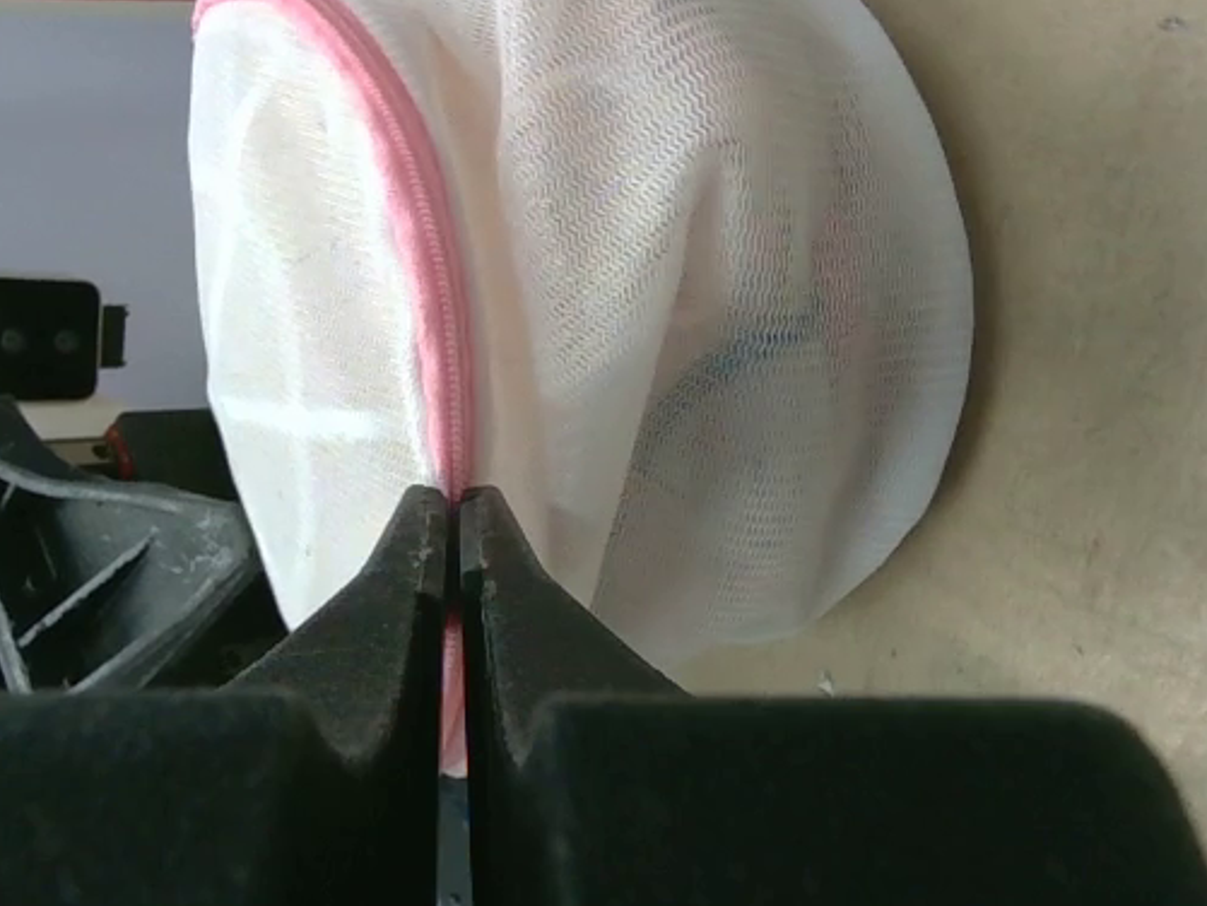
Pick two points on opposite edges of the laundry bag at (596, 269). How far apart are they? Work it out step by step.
Actual size ≈ 14.0 cm
Edges: (195, 249), (970, 288)
Size in the image = √((970 - 195)² + (288 - 249)²) = 776 px
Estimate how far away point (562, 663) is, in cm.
8.4
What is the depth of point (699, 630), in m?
0.182
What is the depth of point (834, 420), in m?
0.167
